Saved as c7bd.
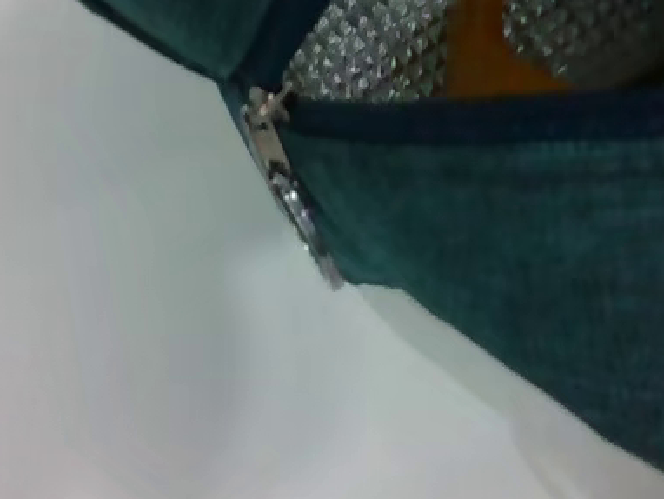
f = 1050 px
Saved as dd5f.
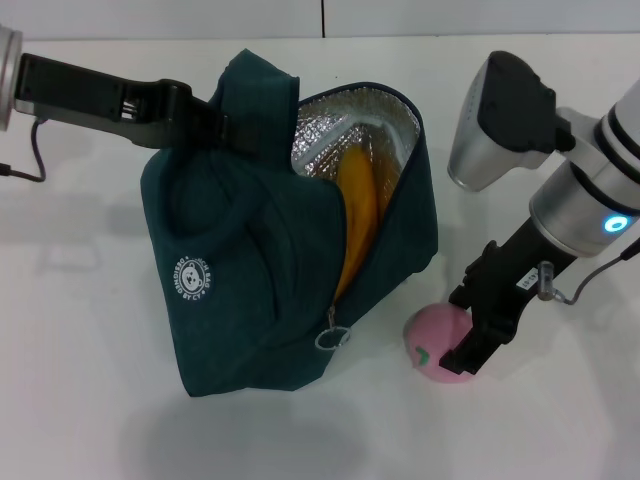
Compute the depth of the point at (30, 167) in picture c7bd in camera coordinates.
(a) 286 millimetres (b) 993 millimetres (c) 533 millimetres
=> (a) 286 millimetres
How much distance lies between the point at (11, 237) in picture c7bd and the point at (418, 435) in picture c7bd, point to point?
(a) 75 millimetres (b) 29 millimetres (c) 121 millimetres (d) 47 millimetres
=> (c) 121 millimetres
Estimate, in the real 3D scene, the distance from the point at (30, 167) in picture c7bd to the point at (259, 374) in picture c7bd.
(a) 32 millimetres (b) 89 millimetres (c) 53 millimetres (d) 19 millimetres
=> (b) 89 millimetres
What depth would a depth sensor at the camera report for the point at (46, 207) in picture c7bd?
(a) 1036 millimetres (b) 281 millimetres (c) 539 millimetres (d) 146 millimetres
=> (b) 281 millimetres
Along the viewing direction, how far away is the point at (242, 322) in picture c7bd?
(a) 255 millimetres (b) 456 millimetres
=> (a) 255 millimetres
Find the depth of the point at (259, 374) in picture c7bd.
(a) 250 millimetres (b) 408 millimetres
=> (a) 250 millimetres
